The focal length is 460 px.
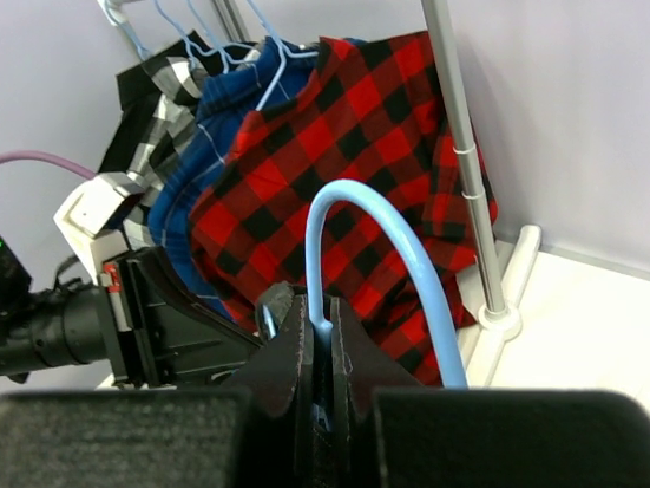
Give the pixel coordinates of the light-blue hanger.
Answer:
(392, 222)

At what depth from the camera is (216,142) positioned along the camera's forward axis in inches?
22.51

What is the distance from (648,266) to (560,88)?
307 mm

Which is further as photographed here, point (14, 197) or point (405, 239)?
point (14, 197)

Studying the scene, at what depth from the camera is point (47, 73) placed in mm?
685

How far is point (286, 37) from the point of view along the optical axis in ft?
2.661

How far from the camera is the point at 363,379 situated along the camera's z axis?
0.082 m

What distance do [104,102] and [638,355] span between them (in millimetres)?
865

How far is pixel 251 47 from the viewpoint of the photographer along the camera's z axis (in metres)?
0.647

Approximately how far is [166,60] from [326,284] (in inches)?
14.17

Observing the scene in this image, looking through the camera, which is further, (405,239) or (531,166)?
(531,166)

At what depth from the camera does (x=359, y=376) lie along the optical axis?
3.32 inches

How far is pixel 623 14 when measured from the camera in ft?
1.539

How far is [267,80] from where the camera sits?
57.0 cm

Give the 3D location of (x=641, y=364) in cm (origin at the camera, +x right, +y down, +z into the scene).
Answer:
(40.0, 15.2, 57.2)

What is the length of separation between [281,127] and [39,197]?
0.453 meters

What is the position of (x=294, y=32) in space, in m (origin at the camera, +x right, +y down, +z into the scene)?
(-0.052, -0.360, 0.788)

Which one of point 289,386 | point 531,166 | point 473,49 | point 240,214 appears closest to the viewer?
point 289,386
